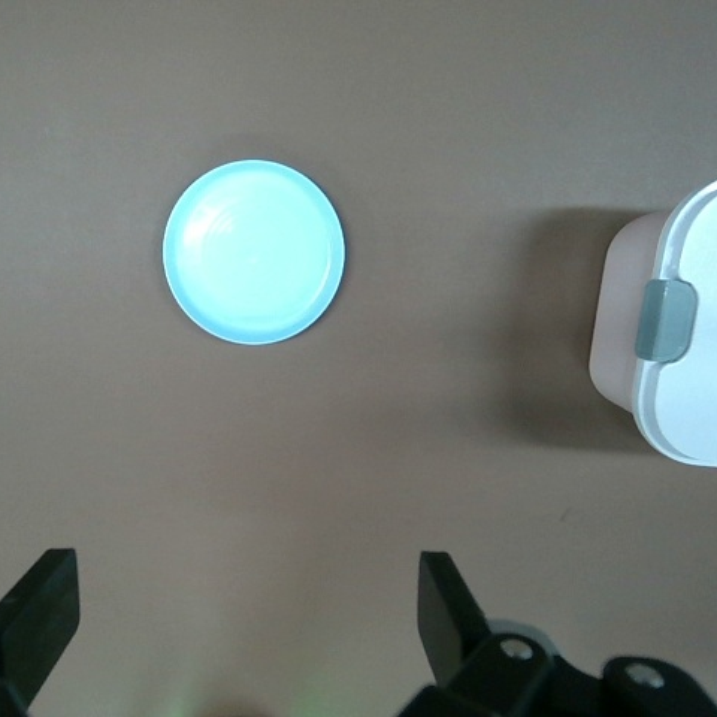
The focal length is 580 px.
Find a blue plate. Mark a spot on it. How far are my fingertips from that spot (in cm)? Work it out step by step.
Where the fingertips would meet: at (247, 584), depth ~ 16.4 cm
Blue plate: at (254, 247), depth ~ 60.1 cm
Forward = object depth - fingertip depth = 60.1 - 16.4 = 43.7 cm
Right of the fingertips ~ -2.0 cm
Down from the fingertips ~ -18.5 cm
Straight-line distance = sqrt(forward**2 + right**2 + down**2) = sqrt(43.7**2 + (-2.0)**2 + (-18.5)**2) = 47.5 cm
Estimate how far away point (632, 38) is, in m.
0.56
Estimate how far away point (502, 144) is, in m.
0.58
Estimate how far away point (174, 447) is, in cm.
65.2
